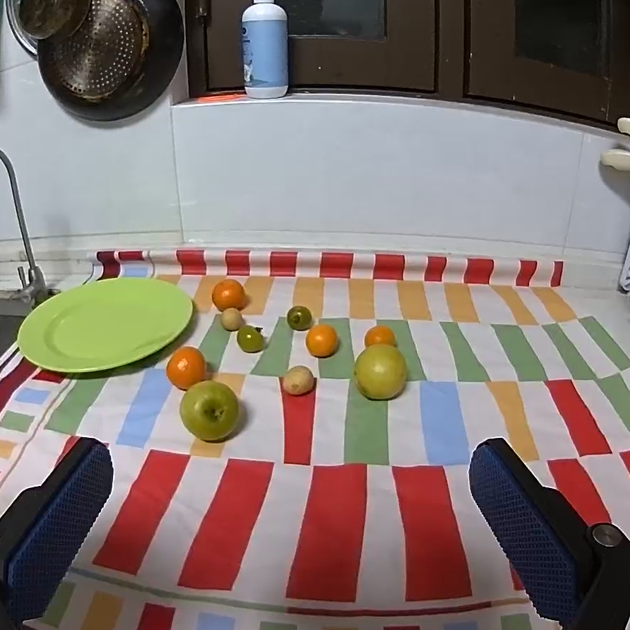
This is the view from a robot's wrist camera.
Q1. in the image, relative to the colourful striped cloth seen at x=294, y=563, is the lime-green plate seen at x=117, y=321 left or right?
A1. Left.

Q2. Taking the green fruit seen at x=381, y=366 as the fixed target, in which direction, right or left, must the lime-green plate seen at x=117, y=321 travel within the frame?
A2. Right.

Q3. Is the green fruit seen at x=381, y=366 narrow enough to fit in the gripper, which opens to 20 mm? True or false?
A3. False.

Q4. Answer farther or closer: relative to the camera, which way must the lime-green plate seen at x=117, y=321 move to reach the colourful striped cloth seen at x=294, y=563?
A4. Closer.

